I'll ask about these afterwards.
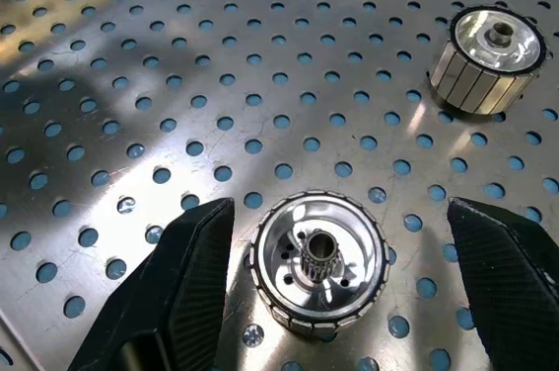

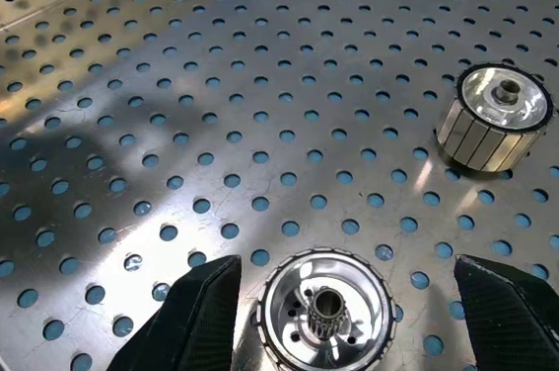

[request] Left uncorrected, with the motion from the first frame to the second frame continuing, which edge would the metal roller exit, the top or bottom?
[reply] bottom
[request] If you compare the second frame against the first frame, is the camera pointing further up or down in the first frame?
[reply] down
